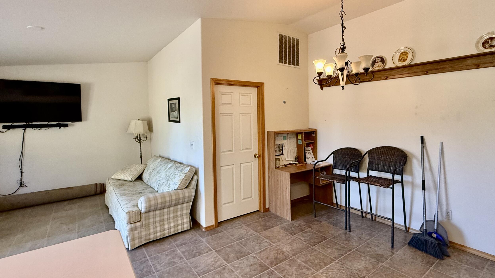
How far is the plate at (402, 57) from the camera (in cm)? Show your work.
Endpoints: (392, 56), (414, 56)
True size: about 28.7 cm
Size in the image = 414 - 392 = 22 px
Focal length: about 240 px
Depth = focal length * true size / size in the image = 240 * 28.7 / 22 = 313.1 cm
